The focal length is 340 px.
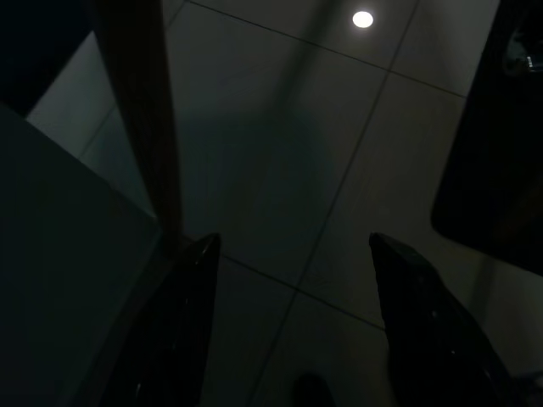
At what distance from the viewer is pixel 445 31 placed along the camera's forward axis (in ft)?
2.938

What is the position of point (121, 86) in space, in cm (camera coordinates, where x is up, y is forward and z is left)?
(9.7, 28.4, 12.6)

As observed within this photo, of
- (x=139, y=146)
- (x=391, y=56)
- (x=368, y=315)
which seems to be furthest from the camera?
(x=391, y=56)

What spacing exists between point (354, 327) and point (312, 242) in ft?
0.632

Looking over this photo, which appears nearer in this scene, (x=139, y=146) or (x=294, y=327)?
(x=139, y=146)

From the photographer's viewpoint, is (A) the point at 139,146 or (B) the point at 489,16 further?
(B) the point at 489,16

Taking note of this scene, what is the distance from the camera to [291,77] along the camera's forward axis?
87.9cm

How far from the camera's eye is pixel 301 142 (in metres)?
0.829

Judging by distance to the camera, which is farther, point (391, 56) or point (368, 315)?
point (391, 56)

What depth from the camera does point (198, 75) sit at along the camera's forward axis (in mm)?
890

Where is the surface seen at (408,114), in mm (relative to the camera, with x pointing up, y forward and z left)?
(217, 837, -332)

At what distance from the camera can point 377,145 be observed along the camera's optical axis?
32.26 inches

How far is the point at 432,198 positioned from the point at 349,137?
0.773 ft

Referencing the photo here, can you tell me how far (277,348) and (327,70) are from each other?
0.674 meters

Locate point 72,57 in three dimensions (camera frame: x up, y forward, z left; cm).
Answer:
(38.9, 90.3, 53.2)

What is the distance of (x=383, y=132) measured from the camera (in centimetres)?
82.8

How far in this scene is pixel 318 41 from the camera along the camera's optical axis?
0.905 meters

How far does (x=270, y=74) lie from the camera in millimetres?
884

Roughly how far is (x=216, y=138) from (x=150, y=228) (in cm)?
31.3

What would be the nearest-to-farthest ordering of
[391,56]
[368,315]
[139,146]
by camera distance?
[139,146]
[368,315]
[391,56]

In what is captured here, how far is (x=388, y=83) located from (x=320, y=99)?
178mm

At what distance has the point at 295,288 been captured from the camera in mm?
723

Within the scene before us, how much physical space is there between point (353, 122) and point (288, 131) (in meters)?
0.161
